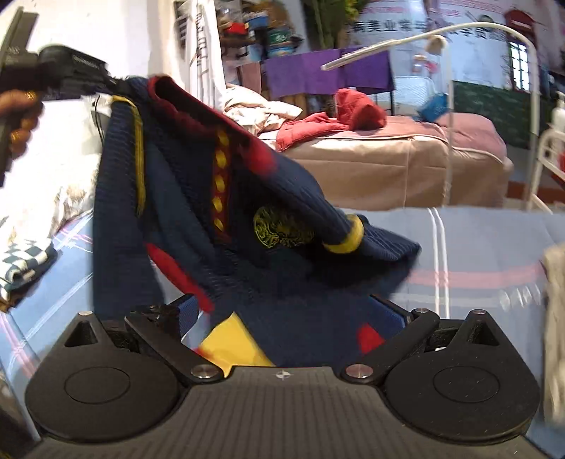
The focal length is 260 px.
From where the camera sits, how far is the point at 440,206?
96.3 cm

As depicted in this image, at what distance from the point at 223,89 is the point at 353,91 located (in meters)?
0.628

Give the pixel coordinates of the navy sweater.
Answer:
(198, 198)

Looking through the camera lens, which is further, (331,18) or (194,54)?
(331,18)

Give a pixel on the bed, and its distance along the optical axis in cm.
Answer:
(477,247), 31.7 cm

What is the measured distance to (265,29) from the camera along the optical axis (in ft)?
6.464

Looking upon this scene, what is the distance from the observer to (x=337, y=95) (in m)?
1.227

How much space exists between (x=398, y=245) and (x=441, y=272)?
7.3 centimetres

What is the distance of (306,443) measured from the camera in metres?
0.034

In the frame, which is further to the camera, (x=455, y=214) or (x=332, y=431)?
(x=455, y=214)

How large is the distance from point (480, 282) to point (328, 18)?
3282mm

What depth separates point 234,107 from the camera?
1216mm

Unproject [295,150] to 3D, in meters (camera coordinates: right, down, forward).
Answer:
(0.042, -0.348, 1.125)

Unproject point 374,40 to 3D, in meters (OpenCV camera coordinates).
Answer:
(1.154, -2.458, 2.634)

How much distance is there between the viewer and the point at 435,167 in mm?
900

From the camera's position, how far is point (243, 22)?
1745 millimetres

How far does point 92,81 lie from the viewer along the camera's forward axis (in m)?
0.188

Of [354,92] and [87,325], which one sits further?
[354,92]

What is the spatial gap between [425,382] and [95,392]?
7.5 cm
